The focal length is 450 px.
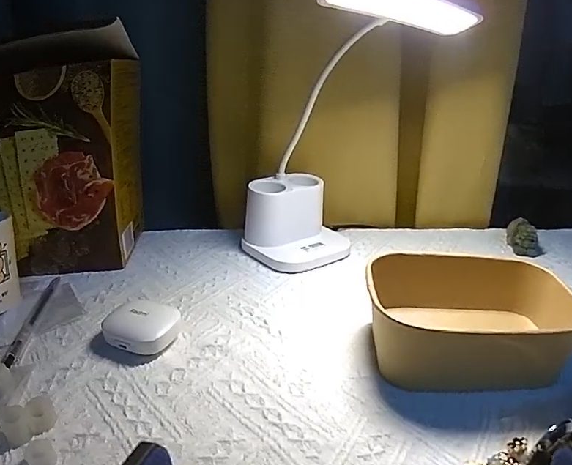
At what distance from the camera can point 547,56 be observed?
0.54 meters

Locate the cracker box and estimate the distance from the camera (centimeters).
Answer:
(29, 152), 39.3 centimeters

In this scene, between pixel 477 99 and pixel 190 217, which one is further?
pixel 190 217

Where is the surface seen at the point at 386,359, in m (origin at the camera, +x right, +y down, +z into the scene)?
(0.067, 0.084, 0.286)

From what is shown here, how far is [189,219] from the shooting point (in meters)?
0.59

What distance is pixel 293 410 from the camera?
0.27m

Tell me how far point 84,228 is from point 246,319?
20.2 centimetres

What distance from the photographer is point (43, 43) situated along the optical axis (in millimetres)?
354

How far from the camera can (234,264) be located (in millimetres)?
467

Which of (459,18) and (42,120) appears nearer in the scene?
(459,18)

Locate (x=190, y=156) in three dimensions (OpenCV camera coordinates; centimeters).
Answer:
(-12.3, -10.0, 56.6)

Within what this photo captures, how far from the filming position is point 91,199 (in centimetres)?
42.2

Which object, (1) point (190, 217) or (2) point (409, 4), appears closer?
(2) point (409, 4)

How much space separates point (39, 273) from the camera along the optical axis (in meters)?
0.44

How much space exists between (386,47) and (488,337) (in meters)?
0.37

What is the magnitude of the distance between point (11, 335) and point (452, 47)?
542mm

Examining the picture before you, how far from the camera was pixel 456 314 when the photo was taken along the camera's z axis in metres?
0.36

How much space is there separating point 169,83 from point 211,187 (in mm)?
150
